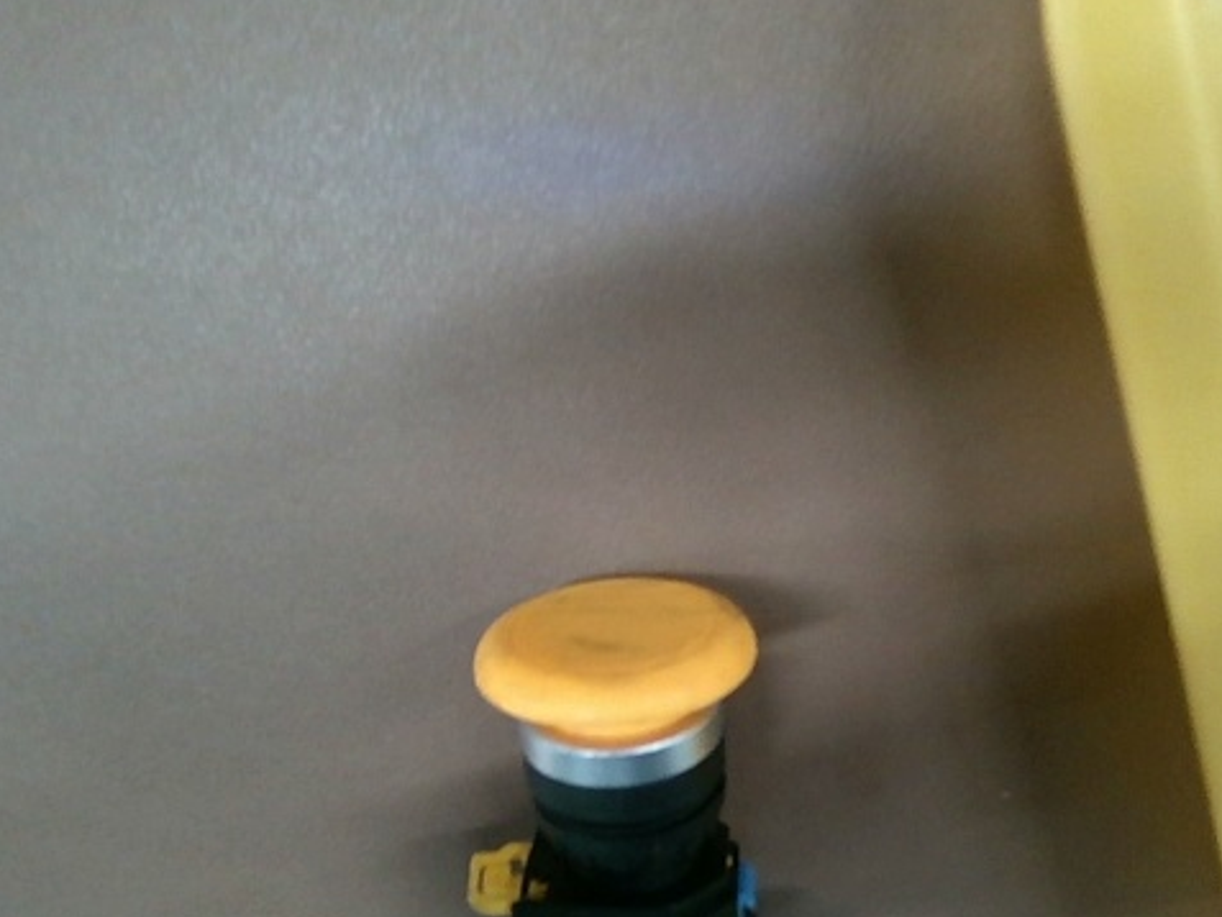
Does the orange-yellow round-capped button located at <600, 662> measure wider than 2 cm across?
Yes.
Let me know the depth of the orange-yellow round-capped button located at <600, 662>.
135 mm.
